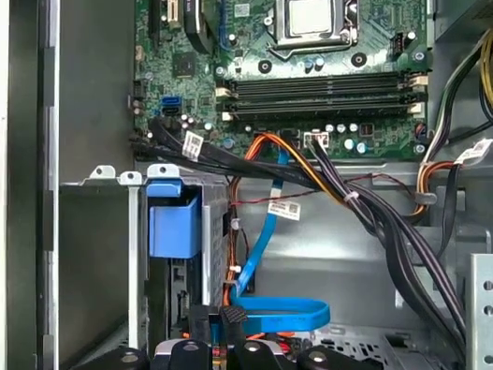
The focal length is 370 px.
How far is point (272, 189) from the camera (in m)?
0.28
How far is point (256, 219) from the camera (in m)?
0.34
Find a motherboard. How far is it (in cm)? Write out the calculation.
Pixel: (298, 44)
Edge pixels: (135, 55), (428, 55)
Size in pixels = 428 - 135 = 293 px
Real size ≈ 24.7 cm
Distance = focal length × real size / size in pixels = 370 × 24.7 / 293 = 31.2 cm
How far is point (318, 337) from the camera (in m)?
0.32
